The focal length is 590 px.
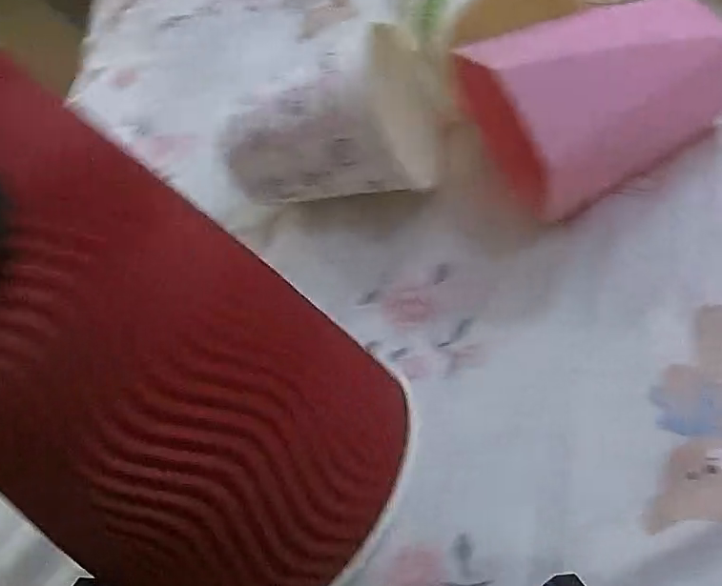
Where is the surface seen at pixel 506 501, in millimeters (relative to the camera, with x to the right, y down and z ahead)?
(47, 64, 172)

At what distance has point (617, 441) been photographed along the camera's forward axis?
0.165 m

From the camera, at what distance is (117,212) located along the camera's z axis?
0.088 m

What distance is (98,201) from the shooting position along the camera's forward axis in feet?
0.283

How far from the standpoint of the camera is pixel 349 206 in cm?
25.2

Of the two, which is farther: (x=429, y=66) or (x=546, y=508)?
(x=429, y=66)

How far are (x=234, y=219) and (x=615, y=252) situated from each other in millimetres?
172

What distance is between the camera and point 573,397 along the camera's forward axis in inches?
7.04

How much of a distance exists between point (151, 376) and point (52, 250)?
0.083 ft

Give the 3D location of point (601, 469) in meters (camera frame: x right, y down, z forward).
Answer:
(0.074, 0.051, 0.163)

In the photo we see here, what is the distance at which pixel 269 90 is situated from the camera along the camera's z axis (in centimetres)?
21.4

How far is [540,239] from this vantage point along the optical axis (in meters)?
0.210

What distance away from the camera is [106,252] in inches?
3.36

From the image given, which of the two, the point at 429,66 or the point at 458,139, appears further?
the point at 458,139

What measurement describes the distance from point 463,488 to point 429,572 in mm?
30

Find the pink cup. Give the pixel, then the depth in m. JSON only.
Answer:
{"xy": [599, 88], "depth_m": 0.167}

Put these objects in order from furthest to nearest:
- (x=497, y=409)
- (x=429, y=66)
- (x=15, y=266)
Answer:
(x=429, y=66) → (x=497, y=409) → (x=15, y=266)

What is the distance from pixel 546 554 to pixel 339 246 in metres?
0.146
